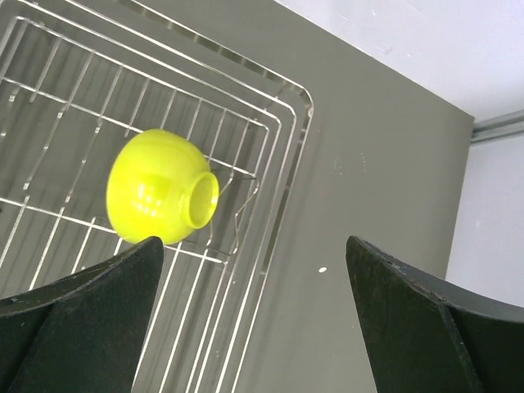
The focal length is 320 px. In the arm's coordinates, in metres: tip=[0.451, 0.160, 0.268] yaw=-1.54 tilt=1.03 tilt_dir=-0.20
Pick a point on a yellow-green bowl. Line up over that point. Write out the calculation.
Yellow-green bowl: pixel (160, 197)
Spot straight below the gripper: (183, 238)
Offset right in the picture ≈ -0.034 m
Offset up in the picture ≈ 0.034 m
Picture right, in the arm's axes = (cos(yaw), sin(yaw)) = (cos(-1.54), sin(-1.54)) = (0.031, -1.000)
Picture up, in the arm's axes = (-sin(yaw), cos(yaw)) = (1.000, 0.031)
Move = offset right × picture right + offset up × picture up = -0.034 × (0.031, -1.000) + 0.034 × (1.000, 0.031) = (0.033, 0.035) m
Target = tip + move = (0.451, 0.160) + (0.033, 0.035) = (0.484, 0.195) m
Distance to move = √(0.033² + 0.035²) = 0.048 m
Lined up before moving (within 0.02 m)? 0.048 ≥ 0.02, so no
